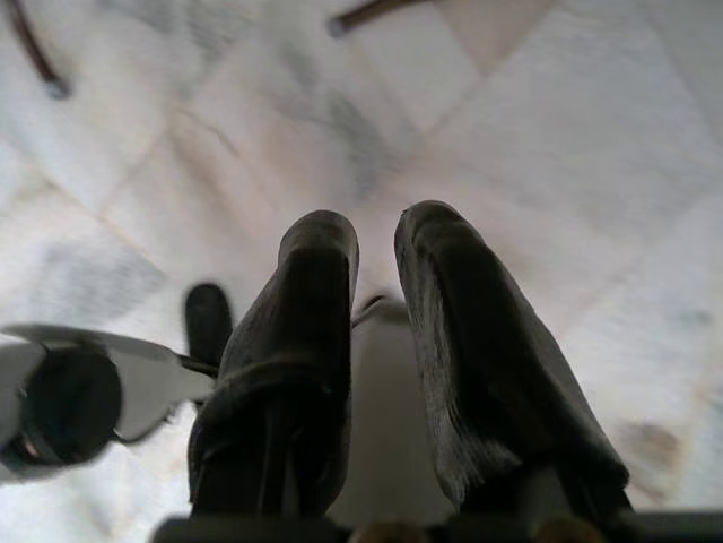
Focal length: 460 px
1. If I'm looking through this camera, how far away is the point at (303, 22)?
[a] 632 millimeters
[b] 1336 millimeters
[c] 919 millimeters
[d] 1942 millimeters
[a] 632 millimeters
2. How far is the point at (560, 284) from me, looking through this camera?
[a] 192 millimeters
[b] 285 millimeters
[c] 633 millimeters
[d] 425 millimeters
[c] 633 millimeters
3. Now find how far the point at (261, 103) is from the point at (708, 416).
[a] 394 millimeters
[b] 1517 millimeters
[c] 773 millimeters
[c] 773 millimeters
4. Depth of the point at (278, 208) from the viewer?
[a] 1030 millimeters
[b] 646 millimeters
[b] 646 millimeters
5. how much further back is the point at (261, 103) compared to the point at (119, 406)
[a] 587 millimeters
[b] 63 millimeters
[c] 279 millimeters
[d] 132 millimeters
[c] 279 millimeters
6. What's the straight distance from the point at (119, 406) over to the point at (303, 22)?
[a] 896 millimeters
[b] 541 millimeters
[b] 541 millimeters
